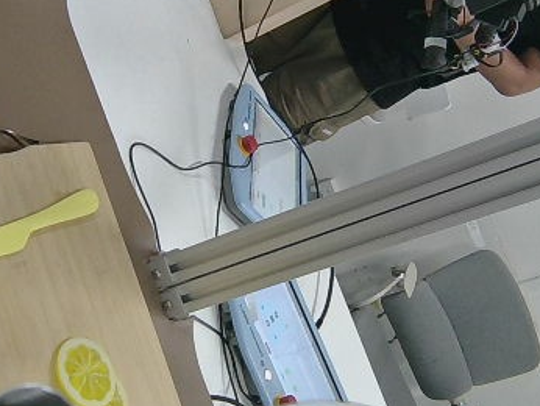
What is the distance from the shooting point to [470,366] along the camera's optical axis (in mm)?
2447

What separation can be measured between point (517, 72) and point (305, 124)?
49.6 cm

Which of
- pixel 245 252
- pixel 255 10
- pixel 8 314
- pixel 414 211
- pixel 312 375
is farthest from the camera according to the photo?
pixel 255 10

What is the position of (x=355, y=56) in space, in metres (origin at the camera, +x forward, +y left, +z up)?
(1.622, -0.193, 0.331)

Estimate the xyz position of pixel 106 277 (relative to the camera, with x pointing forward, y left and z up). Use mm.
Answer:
(648, 146, -66)

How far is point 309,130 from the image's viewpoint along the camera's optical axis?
1.749m

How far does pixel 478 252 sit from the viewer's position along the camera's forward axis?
2.357m

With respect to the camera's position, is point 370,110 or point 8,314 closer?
point 8,314

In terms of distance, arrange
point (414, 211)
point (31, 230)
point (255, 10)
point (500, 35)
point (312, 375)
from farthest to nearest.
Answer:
point (255, 10)
point (500, 35)
point (312, 375)
point (414, 211)
point (31, 230)

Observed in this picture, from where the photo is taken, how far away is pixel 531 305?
2493 mm

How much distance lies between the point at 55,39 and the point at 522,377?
2266 millimetres

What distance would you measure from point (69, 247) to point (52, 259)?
0.084ft

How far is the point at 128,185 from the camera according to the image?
74.4 cm

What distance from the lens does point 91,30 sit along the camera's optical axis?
3.187 feet

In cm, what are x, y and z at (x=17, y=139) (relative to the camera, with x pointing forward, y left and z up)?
(62.0, 21.8, 5.5)

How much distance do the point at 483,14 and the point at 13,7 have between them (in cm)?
78.0

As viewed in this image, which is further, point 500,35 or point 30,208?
point 500,35

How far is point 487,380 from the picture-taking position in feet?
8.007

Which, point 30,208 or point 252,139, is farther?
point 252,139

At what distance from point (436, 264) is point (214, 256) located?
6.592 feet

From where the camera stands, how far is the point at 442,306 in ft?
7.946

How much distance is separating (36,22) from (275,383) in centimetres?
58.8

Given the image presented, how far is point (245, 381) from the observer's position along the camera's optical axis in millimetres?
1007
